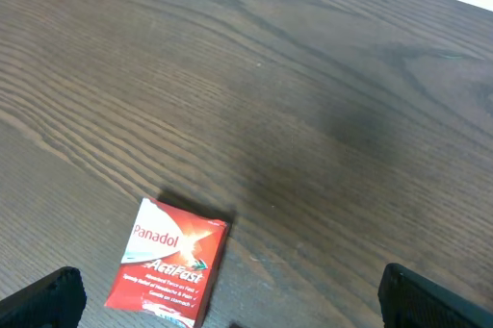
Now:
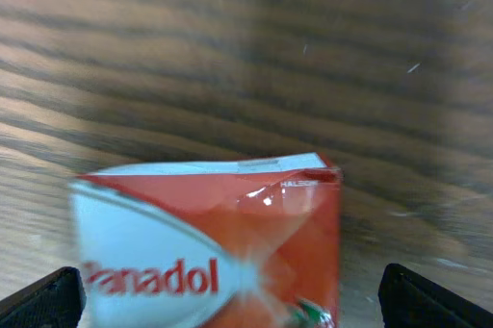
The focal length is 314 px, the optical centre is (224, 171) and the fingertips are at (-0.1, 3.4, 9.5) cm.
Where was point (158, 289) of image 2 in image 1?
[157, 240]
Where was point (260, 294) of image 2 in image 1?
[188, 252]
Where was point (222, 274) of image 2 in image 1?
[178, 242]
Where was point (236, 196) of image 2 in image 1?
[193, 220]
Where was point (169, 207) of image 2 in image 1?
[171, 216]
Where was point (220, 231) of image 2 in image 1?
[184, 228]
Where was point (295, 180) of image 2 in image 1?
[213, 222]
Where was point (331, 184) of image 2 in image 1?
[222, 227]
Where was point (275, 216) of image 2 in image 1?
[202, 229]
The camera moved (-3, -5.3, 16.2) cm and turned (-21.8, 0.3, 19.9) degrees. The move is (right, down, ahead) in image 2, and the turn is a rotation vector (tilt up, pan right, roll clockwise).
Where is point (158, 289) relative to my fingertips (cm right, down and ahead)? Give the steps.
Same point in image 1: (157, 240)
Lens distortion: small
Corrected for the turn = (157, 240) rotated by (21.8, -0.3, -19.9) degrees = (163, 140)
Shift in y = 140 − 289 = -149 px
Pixels from centre = 140 − 171 = -31 px
Depth = (focal length × move down − pixels from centre × move ahead) / shift = (314 × (-5.3) − (-31) × 16.2) / (-149) = (-1664.2 − (-502.2)) / (-149) = -1162 / (-149) = 7.8 cm
Right of the camera = (x − centre x) × depth / focal length = (158 − 224) × 7.8 / 314 = -1.6 cm
Down from the camera = (y − centre y) × depth / focal length = (289 − 171) × 7.8 / 314 = 2.9 cm
From the fingertips = (right, down, depth) − fingertips = (-1.6, 2.9, 7.8) − (-0.1, 3.4, 9.5) = (-1.5, -0.5, -1.7) cm
Is that point where the fingertips would close? maybe
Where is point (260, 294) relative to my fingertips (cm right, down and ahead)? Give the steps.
Same point in image 1: (188, 252)
Lens distortion: small
Corrected for the turn = (188, 252) rotated by (21.8, -0.3, -19.9) degrees = (196, 140)
Shift in y = 140 − 294 = -154 px
Pixels from centre = 140 − 171 = -31 px
Depth = (focal length × move down − pixels from centre × move ahead) / shift = (314 × (-5.3) − (-31) × 16.2) / (-154) = (-1664.2 − (-502.2)) / (-154) = -1162 / (-154) = 7.5 cm
Right of the camera = (x − centre x) × depth / focal length = (260 − 224) × 7.5 / 314 = 0.9 cm
Down from the camera = (y − centre y) × depth / focal length = (294 − 171) × 7.5 / 314 = 2.9 cm
From the fingertips = (right, down, depth) − fingertips = (0.9, 2.9, 7.5) − (-0.1, 3.4, 9.5) = (1.0, -0.5, -2.0) cm
Is that point where the fingertips would close? maybe
